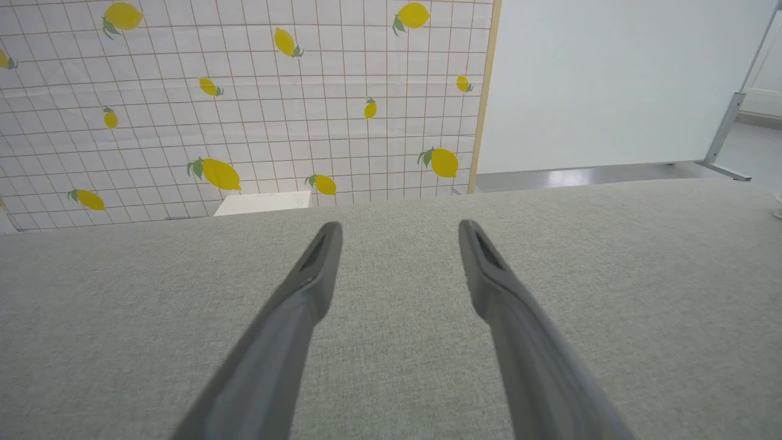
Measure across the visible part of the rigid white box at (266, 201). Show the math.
Physical size ≈ 23.1 cm
Edge pixels: (219, 206), (310, 197)
Apparent size = √((310 − 219)² + (206 − 197)²) = 91 px
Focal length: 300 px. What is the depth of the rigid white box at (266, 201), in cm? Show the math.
Distance = focal length × physical size / apparent size = 300 × 23.1 / 91 = 76.2 cm
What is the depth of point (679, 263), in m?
0.226
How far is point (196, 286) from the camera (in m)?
0.208
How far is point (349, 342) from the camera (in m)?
0.167
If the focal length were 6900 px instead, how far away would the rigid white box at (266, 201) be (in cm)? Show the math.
Distance = focal length × physical size / apparent size = 6900 × 23.1 / 91 = 1751.5 cm
